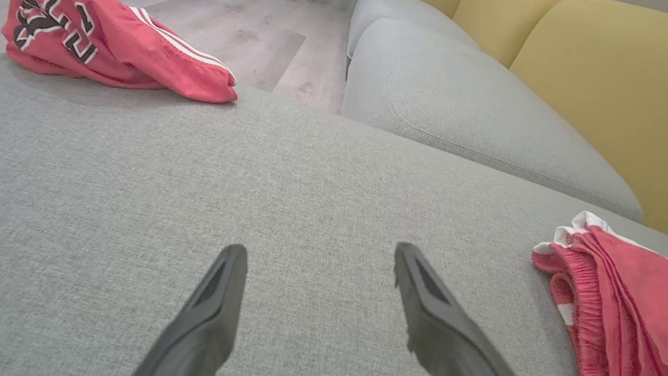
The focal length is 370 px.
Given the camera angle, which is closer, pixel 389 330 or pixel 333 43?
pixel 389 330

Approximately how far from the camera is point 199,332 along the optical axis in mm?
73

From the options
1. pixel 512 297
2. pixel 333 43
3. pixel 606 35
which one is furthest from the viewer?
pixel 333 43

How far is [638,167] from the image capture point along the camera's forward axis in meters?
0.821

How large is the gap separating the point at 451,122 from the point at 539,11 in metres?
1.248

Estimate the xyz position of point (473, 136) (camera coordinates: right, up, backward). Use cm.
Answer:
(24.0, 8.7, -66.3)

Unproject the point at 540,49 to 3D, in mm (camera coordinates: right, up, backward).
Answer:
(758, 509, -1432)

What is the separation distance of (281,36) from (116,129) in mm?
2054

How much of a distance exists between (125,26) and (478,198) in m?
0.348

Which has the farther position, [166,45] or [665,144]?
[665,144]

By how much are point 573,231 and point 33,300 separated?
33.5 centimetres

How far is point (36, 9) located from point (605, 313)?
47.2 cm

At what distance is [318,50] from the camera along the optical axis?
2159 millimetres

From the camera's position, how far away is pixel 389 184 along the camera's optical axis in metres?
0.332

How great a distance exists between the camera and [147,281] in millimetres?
182

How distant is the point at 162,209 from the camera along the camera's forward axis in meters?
0.224

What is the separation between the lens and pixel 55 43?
299 millimetres

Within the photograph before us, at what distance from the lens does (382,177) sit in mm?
340

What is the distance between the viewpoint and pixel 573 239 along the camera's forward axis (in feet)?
0.887

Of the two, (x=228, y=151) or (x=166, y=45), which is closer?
(x=228, y=151)

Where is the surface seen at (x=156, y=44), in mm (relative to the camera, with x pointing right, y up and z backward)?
(-157, 127, -333)

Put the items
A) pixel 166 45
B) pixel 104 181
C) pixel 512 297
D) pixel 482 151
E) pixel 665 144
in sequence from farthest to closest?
pixel 665 144 → pixel 482 151 → pixel 166 45 → pixel 512 297 → pixel 104 181

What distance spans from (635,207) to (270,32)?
1925 mm
